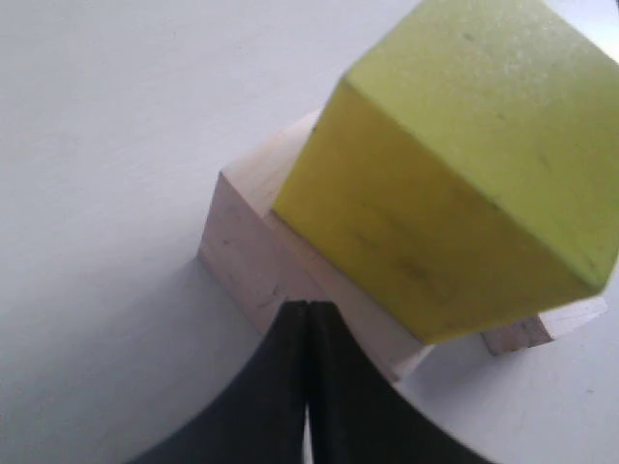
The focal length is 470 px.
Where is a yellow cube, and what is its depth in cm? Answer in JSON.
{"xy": [455, 178], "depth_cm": 8.5}
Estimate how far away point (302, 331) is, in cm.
9.9
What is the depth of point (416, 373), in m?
0.214
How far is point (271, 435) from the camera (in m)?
0.064
